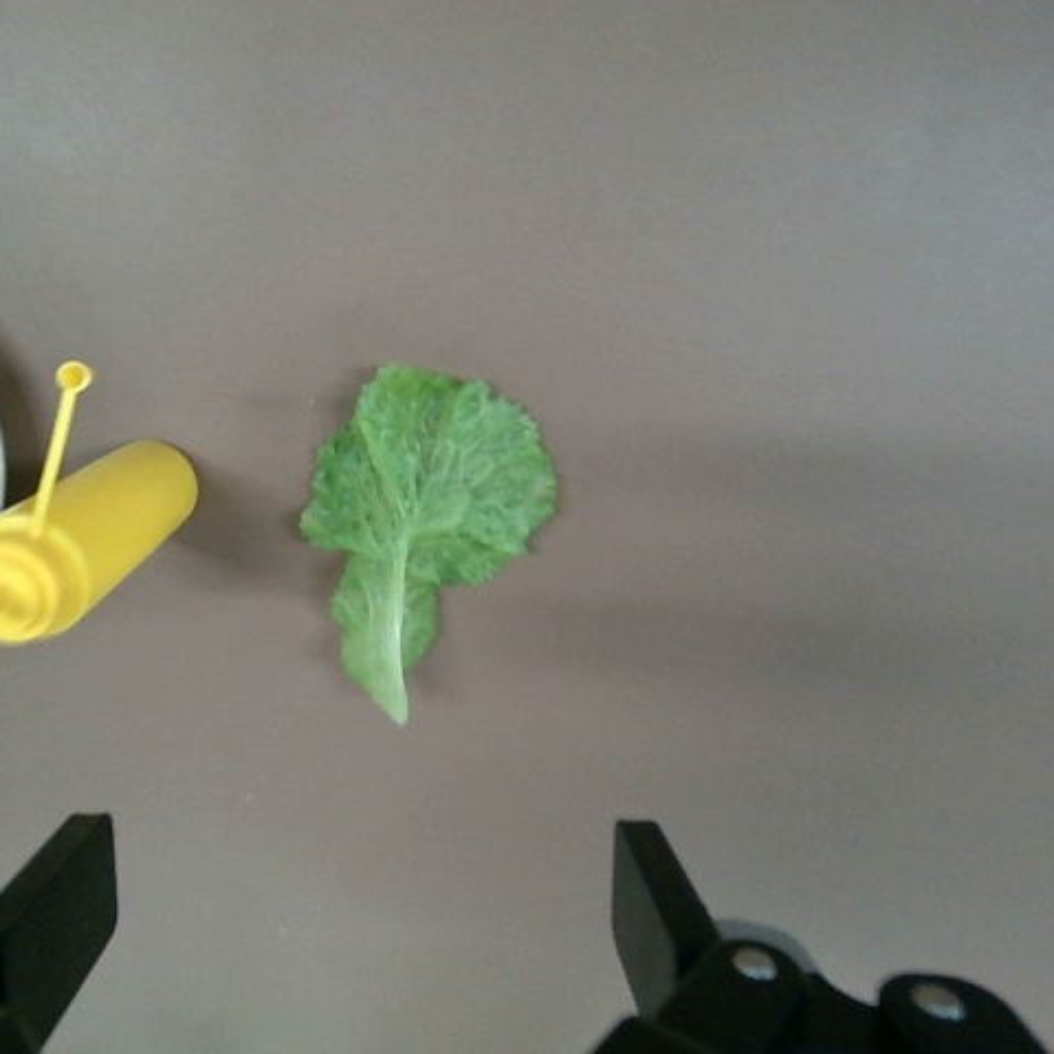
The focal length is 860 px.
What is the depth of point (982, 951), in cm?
51.0
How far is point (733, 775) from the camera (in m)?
0.479
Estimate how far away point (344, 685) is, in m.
0.469
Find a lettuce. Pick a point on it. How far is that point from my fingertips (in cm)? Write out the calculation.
Where the fingertips would meet: at (372, 839), depth ≈ 16.4 cm
Lettuce: at (423, 493), depth ≈ 41.0 cm
Forward = object depth - fingertip depth = 41.0 - 16.4 = 24.6 cm
Right of the fingertips ≈ 0.8 cm
Down from the fingertips ≈ -7.7 cm
Distance = sqrt(forward^2 + right^2 + down^2) = sqrt(24.6^2 + 0.8^2 + (-7.7)^2) = 25.8 cm
